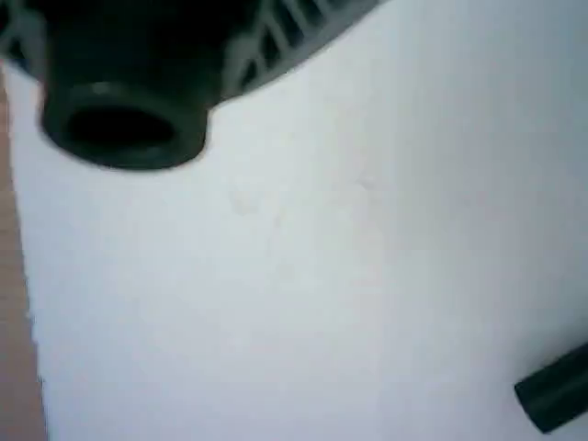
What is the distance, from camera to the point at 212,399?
0.250 meters

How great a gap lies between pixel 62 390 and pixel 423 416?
21.7cm

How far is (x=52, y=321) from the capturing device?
25.2 centimetres

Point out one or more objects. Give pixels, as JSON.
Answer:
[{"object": "black sleeve", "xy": [119, 129]}, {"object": "bare wood table", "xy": [12, 304]}]

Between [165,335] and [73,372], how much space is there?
0.054 metres

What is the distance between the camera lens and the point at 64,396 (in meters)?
0.237

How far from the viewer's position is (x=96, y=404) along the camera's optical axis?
23.8 centimetres

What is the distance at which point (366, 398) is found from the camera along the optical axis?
26.4 centimetres

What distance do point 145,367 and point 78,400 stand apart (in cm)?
3.9

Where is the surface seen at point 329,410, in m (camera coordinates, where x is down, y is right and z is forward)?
(0.121, 0.025, 0.258)

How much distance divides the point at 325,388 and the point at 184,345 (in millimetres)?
92

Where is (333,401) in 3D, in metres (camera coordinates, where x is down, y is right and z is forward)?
(0.116, 0.028, 0.260)

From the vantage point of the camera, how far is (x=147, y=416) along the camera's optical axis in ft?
0.789

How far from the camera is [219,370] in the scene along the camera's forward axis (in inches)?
10.12

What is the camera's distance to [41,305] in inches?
10.02
